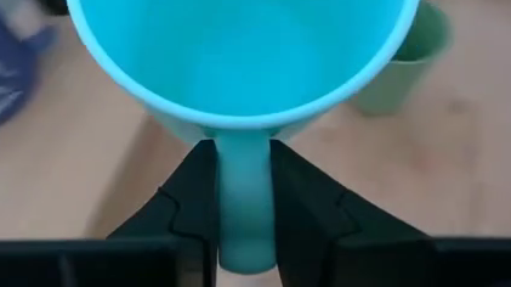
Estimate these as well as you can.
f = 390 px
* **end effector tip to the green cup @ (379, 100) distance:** 33.4 centimeters
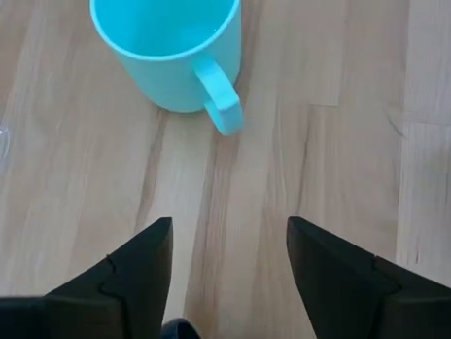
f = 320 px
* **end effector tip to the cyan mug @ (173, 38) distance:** 18.7 centimeters
